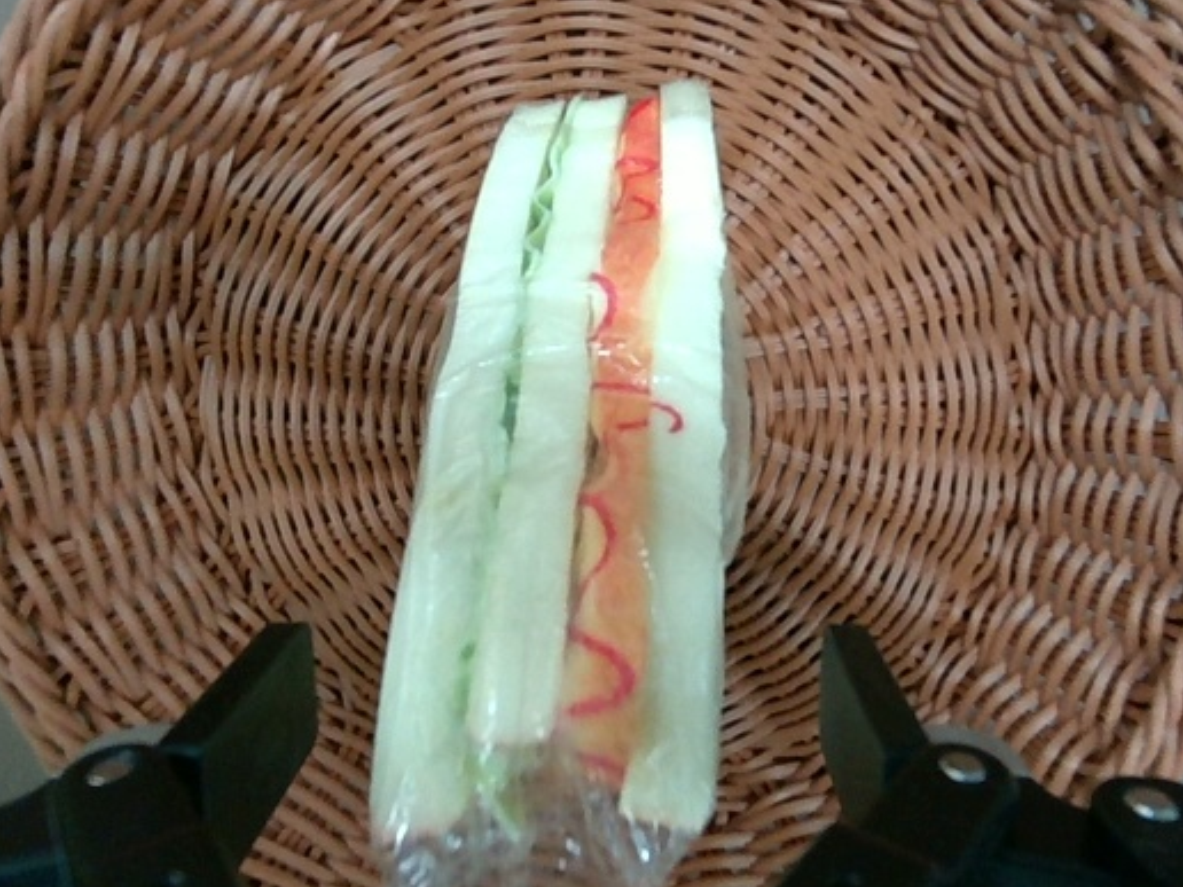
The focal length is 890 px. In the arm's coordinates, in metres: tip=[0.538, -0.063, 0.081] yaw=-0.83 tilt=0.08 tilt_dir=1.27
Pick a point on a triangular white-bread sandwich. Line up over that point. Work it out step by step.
Triangular white-bread sandwich: pixel (581, 482)
Where the gripper would land: (575, 640)
Error right in the image ≈ 0.003 m
Error up in the image ≈ 0.036 m
Image right, in the arm's axes = (cos(yaw), sin(yaw)) = (cos(-0.83), sin(-0.83)) = (0.675, -0.738)
Image up, in the arm's axes = (-sin(yaw), cos(yaw)) = (0.738, 0.675)
Move = error right × image right + error up × image up = 0.003 × (0.675, -0.738) + 0.036 × (0.738, 0.675) = (0.029, 0.022) m
New position = tip + move = (0.538, -0.063) + (0.029, 0.022) = (0.567, -0.041) m
Distance to move = √(0.029² + 0.022²) = 0.036 m
Lined up before the move (within 0.02 m)? 0.036 ≥ 0.02, so no
